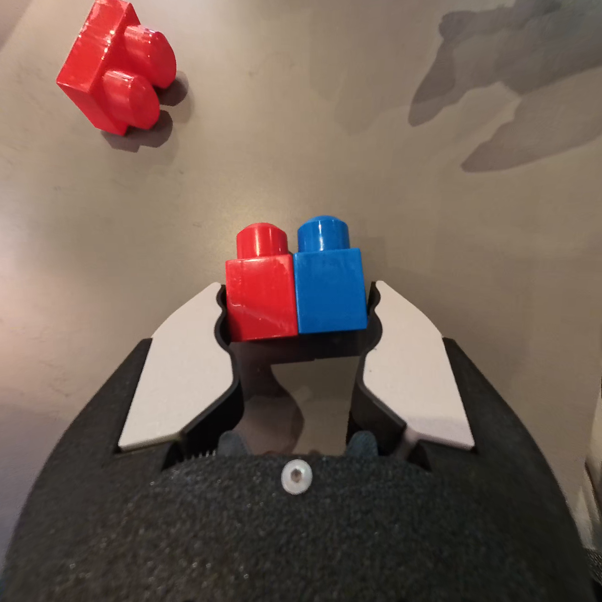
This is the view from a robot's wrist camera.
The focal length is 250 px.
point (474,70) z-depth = 165 millimeters
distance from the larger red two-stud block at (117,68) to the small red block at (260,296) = 162 millimeters
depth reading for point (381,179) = 155 millimeters
